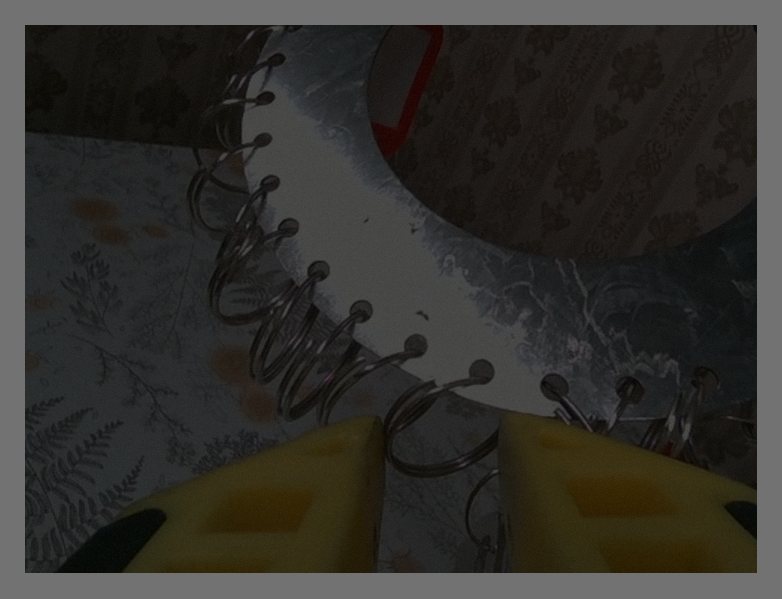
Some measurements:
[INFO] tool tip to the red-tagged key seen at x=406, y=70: 3.8 in
